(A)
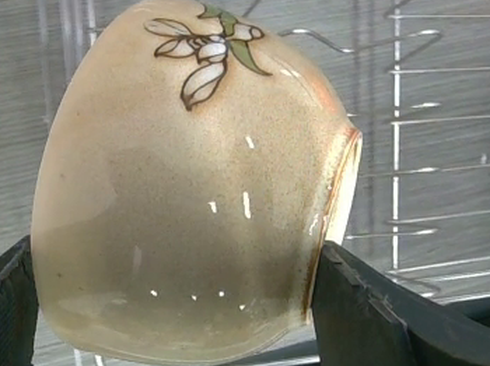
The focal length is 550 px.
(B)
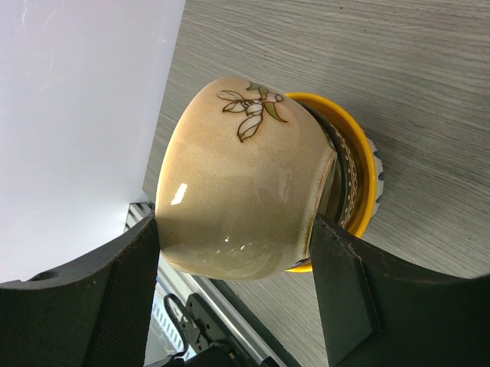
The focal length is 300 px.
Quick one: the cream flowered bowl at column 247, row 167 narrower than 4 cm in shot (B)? No.
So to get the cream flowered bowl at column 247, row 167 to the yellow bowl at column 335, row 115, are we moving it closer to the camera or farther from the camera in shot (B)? Farther.
